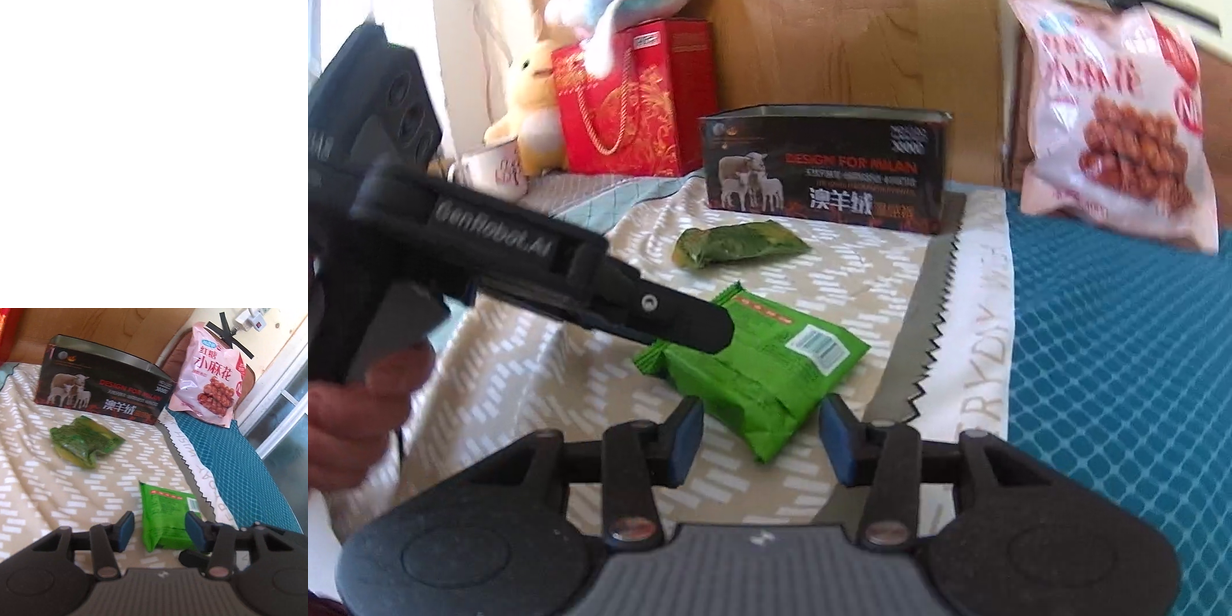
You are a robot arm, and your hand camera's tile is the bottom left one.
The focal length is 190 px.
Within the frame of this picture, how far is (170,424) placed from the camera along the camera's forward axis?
35.1cm

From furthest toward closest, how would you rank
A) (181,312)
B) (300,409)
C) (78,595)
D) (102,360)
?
(300,409), (181,312), (102,360), (78,595)

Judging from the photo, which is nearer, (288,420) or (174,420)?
(174,420)

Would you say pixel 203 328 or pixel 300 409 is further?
pixel 300 409

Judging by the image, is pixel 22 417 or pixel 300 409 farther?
pixel 300 409

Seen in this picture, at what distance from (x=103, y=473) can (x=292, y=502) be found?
63.0cm

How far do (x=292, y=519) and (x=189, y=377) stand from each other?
43.9 centimetres

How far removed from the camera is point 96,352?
0.999 ft

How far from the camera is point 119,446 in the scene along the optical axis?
0.774ft

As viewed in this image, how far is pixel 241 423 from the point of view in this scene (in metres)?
0.72

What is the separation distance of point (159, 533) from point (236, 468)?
280 millimetres

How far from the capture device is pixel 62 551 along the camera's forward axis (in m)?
0.07

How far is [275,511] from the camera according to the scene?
1.117 feet

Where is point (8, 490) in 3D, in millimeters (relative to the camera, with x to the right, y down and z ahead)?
(-119, 21, 118)

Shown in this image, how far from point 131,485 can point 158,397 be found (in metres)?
0.16

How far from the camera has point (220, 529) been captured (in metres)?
0.09

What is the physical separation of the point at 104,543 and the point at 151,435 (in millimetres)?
229

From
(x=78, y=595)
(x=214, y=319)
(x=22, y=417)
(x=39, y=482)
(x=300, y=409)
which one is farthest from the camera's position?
(x=300, y=409)

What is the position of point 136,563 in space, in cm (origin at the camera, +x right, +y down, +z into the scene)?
(-1.5, 8.4, 13.9)

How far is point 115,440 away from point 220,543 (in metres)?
0.18

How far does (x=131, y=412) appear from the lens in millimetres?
293

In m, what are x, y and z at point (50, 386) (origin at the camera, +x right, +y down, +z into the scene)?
(-0.137, -0.101, 0.209)

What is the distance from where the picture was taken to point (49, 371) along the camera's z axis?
195mm
